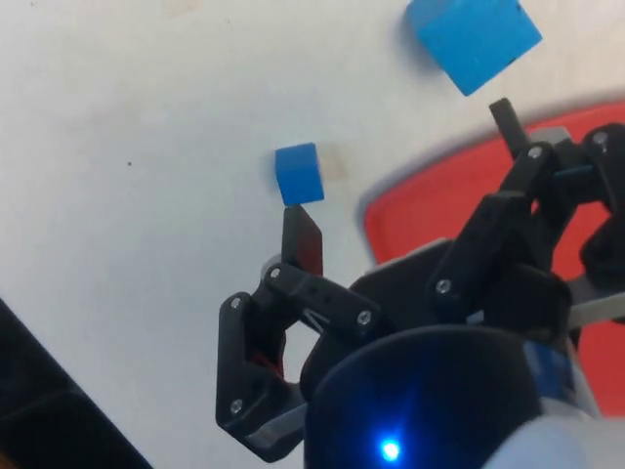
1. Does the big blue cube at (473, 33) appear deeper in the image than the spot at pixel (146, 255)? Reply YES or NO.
NO
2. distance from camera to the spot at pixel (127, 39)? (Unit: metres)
Maybe 0.373 m.
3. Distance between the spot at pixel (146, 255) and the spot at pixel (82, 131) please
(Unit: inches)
roughly 4.3 in
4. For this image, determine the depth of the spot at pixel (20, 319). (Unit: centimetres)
It's roughly 51.5 cm from the lens.
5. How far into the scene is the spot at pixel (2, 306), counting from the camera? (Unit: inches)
The depth is 20.0 in.
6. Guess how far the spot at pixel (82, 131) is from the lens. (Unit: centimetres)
Around 41.0 cm.
